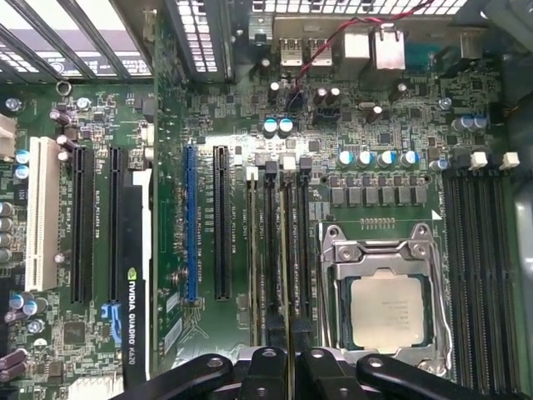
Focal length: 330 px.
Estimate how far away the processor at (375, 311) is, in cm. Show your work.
True size ≈ 4.5 cm
Endpoints: (350, 311), (424, 311)
Size in the image = 424 − 350 = 74 px
Depth = focal length × true size / size in the image = 330 × 4.5 / 74 = 20.1 cm
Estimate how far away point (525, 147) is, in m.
0.202
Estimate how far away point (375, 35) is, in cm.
18.3
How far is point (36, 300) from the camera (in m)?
0.186
